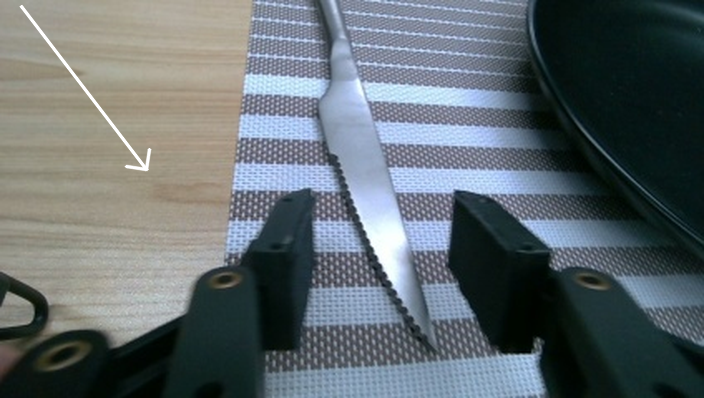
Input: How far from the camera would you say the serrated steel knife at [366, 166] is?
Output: 13 cm
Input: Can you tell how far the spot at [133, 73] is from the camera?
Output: 14 cm
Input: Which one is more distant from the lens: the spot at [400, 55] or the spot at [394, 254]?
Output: The spot at [400, 55]
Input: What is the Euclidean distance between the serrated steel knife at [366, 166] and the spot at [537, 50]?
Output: 8 cm
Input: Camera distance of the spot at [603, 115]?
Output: 16 cm
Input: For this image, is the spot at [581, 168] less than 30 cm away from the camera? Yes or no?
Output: Yes
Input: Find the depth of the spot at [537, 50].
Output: 14 cm
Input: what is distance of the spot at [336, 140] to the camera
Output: 14 cm
